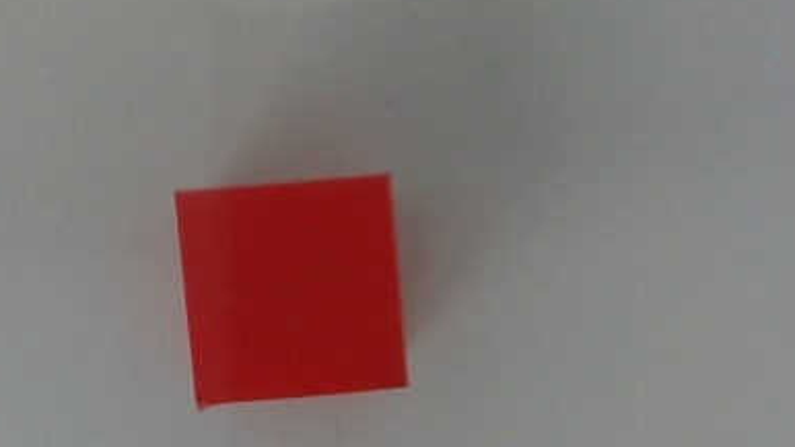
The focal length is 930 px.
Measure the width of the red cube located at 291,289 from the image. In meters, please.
0.048m
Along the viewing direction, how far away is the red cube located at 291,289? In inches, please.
8.3in
